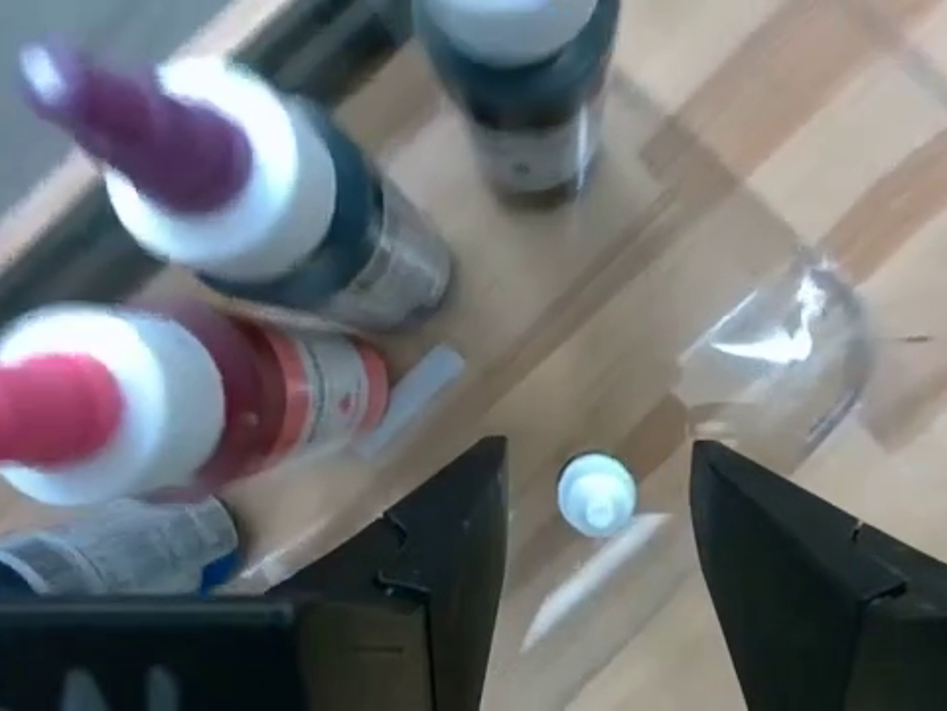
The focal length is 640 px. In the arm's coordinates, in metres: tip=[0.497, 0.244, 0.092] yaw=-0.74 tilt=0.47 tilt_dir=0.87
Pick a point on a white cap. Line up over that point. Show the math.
White cap: pixel (594, 484)
Going straight down, the gripper lands at: (601, 464)
Gap right in the image ≈ -0.002 m
Gap up in the image ≈ -0.005 m
Image right, in the arm's axes = (cos(yaw), sin(yaw)) = (cos(-0.74), sin(-0.74)) = (0.738, -0.674)
Image up, in the arm's axes = (-sin(yaw), cos(yaw)) = (0.674, 0.738)
Move = gap right · image right + gap up · image up = -0.002 · (0.738, -0.674) + (-0.005) · (0.674, 0.738) = (-0.005, -0.002) m
Target = tip + move = (0.497, 0.244) + (-0.005, -0.002) = (0.492, 0.242) m
Distance to move = √((-0.005)² + (-0.002)²) = 0.005 m
Already lined up (within 0.02 m)? 0.005 < 0.02, so yes
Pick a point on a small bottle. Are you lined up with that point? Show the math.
Small bottle: pixel (253, 198)
Going straight down, the gripper lands at: (601, 464)
Gap right in the image ≈ -0.050 m
Gap up in the image ≈ 0.038 m
Image right, in the arm's axes = (cos(yaw), sin(yaw)) = (cos(-0.74), sin(-0.74)) = (0.738, -0.674)
Image up, in the arm's axes = (-sin(yaw), cos(yaw)) = (0.674, 0.738)
Move = gap right · image right + gap up · image up = -0.050 · (0.738, -0.674) + 0.038 · (0.674, 0.738) = (-0.011, 0.062) m
Target = tip + move = (0.497, 0.244) + (-0.011, 0.062) = (0.486, 0.306) m
Distance to move = √((-0.011)² + 0.062²) = 0.063 m
Lined up (within 0.02 m)? 0.063 ≥ 0.02, so no
